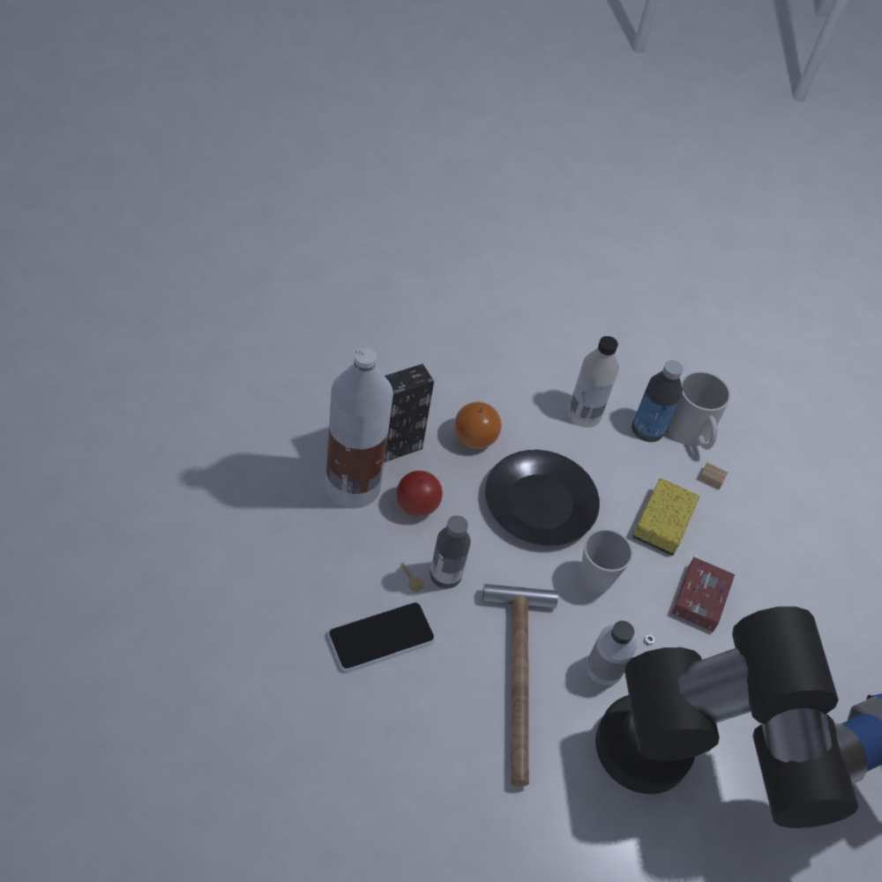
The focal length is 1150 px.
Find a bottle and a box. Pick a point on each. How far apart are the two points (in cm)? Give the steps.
Bottle: at (358, 432), depth ~ 163.9 cm
Box: at (703, 594), depth ~ 173.9 cm
Offset in the image plane ~ 57.0 cm
Depth offset = 173.9 - 163.9 = 10.0 cm
Straight-line distance = sqrt(offset in the image plane**2 + depth offset**2) = sqrt(57.0**2 + 10.0**2) = 57.9 cm
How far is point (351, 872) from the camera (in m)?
1.459
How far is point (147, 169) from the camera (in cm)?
220.8
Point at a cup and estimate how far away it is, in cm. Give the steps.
Position in the image: (607, 556)
Edge pixels: (582, 582), (621, 533)
Size in pixels = sqrt((621 - 582)**2 + (582 - 533)**2) = 63 px
Actual size ~ 9.5 cm
Depth = focal length * actual size / size in pixels = 1150 * 9.5 / 63 = 173.4 cm
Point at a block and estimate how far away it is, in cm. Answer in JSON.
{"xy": [713, 475], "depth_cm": 189.1}
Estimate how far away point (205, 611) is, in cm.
165.6
